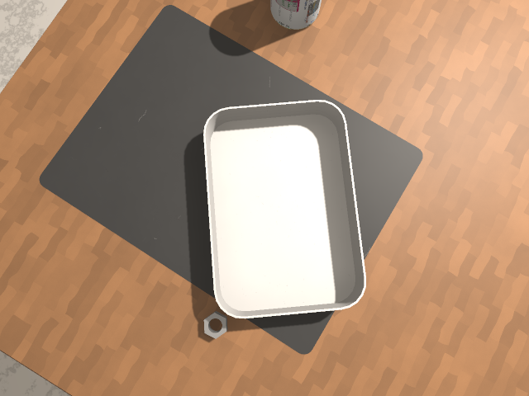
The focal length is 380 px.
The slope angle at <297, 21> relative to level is 90°.
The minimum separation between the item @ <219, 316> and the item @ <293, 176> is 0.010 metres.
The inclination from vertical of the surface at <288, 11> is 0°.
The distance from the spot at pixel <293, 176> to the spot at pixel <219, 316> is 0.192 metres.
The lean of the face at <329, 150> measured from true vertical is 90°.
